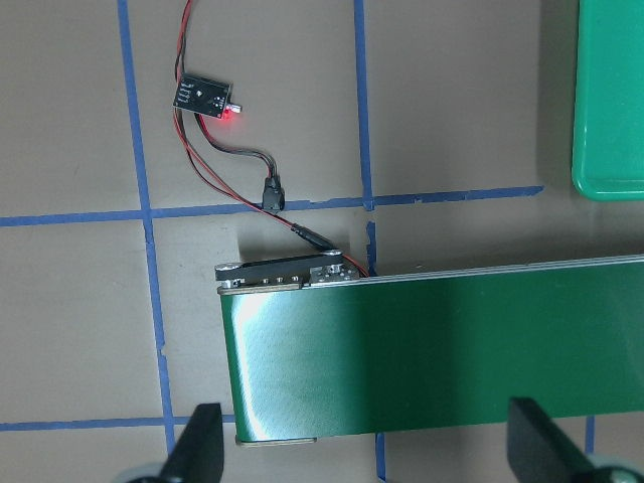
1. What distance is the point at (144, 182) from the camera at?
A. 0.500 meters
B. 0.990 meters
A
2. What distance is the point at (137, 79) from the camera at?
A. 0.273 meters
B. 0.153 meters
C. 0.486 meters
C
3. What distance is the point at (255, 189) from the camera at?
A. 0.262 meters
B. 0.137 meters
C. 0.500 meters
C
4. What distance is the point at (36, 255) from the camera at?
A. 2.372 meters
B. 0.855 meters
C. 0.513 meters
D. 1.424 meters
C
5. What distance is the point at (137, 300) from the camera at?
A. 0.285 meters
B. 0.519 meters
B
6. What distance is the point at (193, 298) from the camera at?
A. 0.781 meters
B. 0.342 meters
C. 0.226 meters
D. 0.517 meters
D
